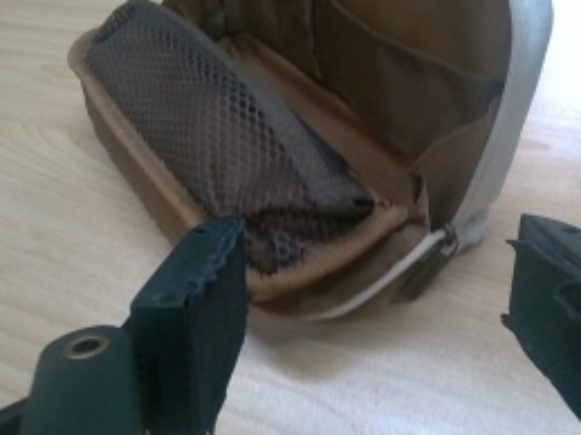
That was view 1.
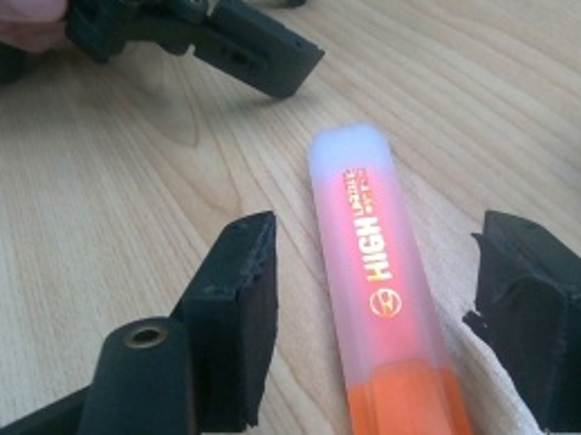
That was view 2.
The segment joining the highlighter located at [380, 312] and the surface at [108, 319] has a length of 0.079 m.
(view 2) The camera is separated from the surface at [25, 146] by 0.201 m.
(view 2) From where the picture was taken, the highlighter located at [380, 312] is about 0.112 m away.
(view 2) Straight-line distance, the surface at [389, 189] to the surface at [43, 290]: 0.108 m.
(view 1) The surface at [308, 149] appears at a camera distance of 0.169 m.
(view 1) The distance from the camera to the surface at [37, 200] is 0.263 m.
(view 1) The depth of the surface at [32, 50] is 0.371 m.
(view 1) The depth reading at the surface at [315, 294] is 0.164 m.
